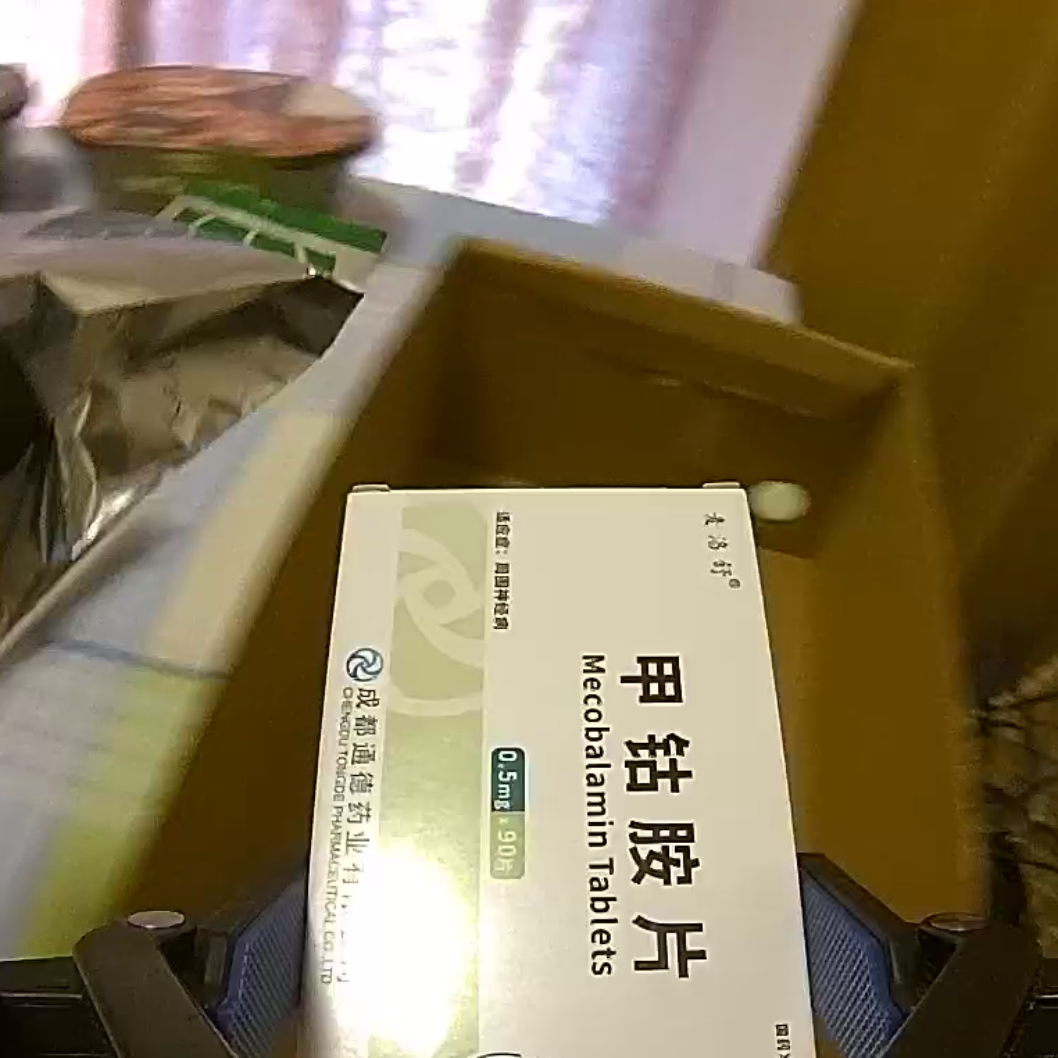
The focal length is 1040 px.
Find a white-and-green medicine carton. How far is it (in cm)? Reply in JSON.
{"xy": [554, 957], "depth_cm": 12.2}
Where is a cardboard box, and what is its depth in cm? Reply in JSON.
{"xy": [531, 367], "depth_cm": 46.8}
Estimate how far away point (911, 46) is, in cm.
58.8
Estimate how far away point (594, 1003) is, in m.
0.119
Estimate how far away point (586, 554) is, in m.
0.154
